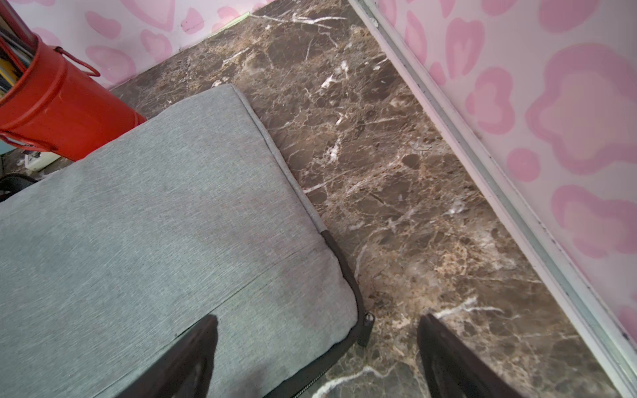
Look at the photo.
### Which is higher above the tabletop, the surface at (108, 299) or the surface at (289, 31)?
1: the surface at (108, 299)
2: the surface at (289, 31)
1

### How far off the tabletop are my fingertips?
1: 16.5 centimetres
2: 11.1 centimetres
2

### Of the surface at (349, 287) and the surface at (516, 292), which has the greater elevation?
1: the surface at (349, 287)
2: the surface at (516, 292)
1

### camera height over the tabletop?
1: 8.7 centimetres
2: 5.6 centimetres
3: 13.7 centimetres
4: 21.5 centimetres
4

